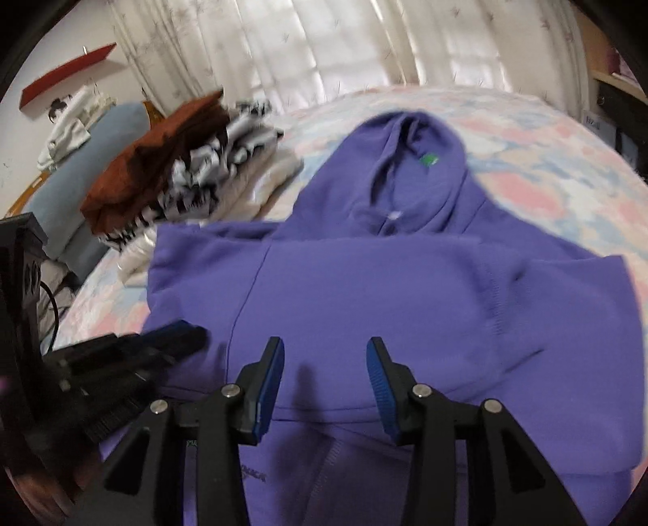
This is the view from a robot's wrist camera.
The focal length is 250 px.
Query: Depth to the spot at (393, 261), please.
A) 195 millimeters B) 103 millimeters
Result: A
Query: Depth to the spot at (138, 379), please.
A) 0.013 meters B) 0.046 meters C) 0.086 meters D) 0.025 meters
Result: C
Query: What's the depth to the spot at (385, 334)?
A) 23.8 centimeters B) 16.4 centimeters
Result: B
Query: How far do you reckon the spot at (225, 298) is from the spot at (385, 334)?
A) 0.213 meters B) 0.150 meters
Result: B
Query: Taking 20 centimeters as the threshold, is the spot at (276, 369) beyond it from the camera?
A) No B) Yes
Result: A
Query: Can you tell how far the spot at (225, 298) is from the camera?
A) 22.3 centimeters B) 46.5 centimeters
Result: A
